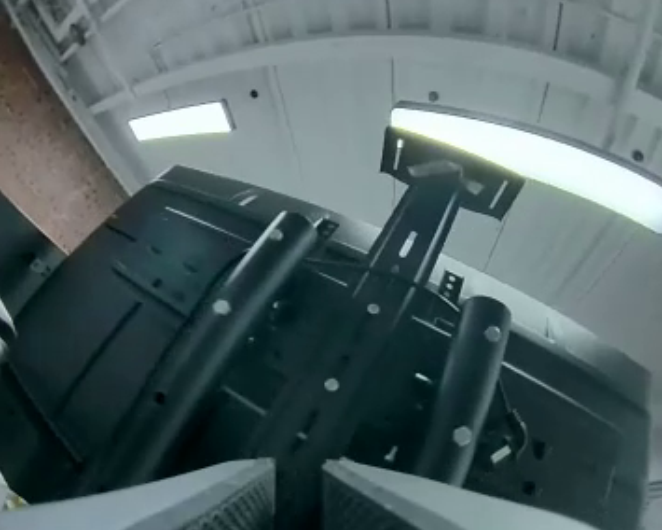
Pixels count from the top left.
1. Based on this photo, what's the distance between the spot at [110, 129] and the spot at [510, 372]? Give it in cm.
372.7 cm.
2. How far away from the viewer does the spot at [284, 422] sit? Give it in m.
0.210 m.
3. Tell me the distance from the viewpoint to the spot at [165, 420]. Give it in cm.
17.1 cm.
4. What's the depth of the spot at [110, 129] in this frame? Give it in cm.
248.2 cm.
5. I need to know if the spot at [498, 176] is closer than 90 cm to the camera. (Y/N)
Y.
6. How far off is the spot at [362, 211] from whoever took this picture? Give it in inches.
81.8 in.
